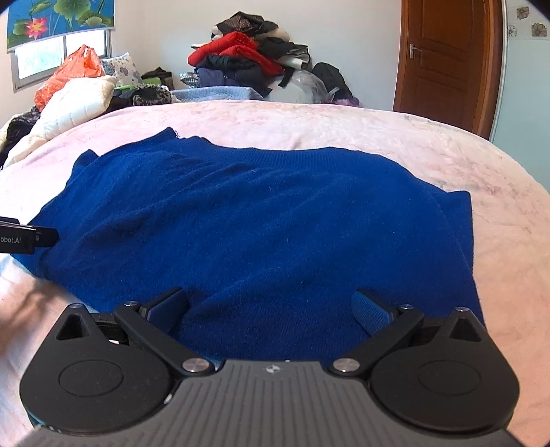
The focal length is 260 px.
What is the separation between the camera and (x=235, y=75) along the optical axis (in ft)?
4.804

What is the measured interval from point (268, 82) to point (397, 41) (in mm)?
1131

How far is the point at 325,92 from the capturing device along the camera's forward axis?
1714 millimetres

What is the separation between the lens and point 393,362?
0.177ft

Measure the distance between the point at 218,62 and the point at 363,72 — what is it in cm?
114.6

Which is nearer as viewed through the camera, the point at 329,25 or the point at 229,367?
the point at 229,367

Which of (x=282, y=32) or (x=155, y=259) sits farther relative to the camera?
(x=282, y=32)

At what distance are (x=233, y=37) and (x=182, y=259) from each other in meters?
1.847

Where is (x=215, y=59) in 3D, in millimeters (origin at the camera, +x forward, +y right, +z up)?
(1458, -405, 1206)

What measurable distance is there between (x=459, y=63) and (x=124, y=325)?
2376 mm

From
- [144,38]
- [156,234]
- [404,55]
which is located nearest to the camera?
[156,234]

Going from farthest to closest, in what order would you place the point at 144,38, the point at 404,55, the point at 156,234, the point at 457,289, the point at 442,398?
1. the point at 144,38
2. the point at 404,55
3. the point at 156,234
4. the point at 457,289
5. the point at 442,398

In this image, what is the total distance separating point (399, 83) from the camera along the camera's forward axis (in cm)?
160.3

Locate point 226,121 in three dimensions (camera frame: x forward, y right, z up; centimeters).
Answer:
(40.8, -8.1, 19.0)

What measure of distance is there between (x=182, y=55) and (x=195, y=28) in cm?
32.6

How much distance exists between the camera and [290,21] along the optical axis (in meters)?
1.597

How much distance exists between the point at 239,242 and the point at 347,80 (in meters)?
2.142

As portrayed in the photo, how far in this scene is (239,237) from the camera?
0.169m

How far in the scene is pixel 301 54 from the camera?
5.295 ft

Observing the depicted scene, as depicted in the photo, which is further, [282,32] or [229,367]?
[282,32]

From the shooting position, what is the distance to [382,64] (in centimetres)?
158.9

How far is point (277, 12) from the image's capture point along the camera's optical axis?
157.0cm

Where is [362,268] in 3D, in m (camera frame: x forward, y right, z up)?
(0.143, 0.052, -0.022)
